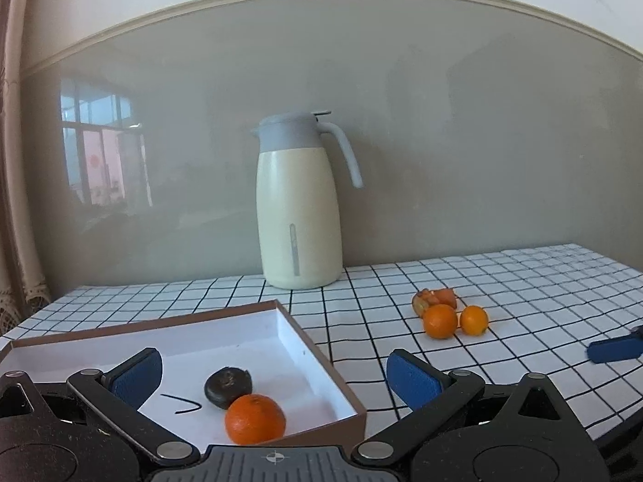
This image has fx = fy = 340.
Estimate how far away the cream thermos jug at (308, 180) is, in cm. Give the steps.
Physical size ≈ 27.3 cm
Edges: (305, 112), (313, 287)
Size in pixels = √((313 - 305)² + (287 - 112)²) = 175 px
Depth = focal length · physical size / size in pixels = 340 · 27.3 / 175 = 53.0 cm
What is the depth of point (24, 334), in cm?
44.4
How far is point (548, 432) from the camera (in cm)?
5.3
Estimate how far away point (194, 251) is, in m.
0.663
